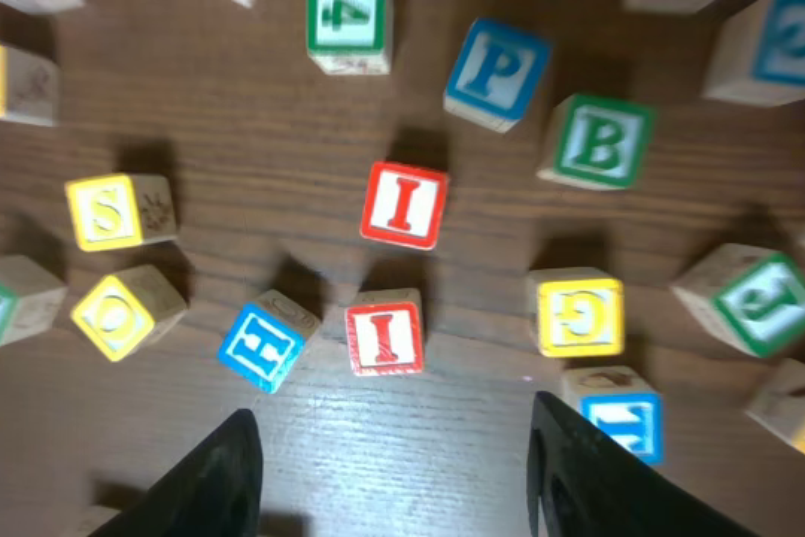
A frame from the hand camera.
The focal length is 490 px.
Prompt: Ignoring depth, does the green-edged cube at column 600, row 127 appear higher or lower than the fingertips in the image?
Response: higher

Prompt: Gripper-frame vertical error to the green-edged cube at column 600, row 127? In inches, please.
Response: 1.7 in up

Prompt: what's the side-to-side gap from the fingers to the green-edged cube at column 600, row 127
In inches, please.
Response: 3.1 in right

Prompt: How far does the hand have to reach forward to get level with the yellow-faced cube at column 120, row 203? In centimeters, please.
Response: 12.4 cm

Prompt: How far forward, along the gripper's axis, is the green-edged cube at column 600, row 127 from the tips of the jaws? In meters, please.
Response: 0.111 m

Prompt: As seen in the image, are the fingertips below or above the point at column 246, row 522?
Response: above

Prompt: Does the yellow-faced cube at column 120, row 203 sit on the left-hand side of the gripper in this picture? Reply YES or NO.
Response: YES

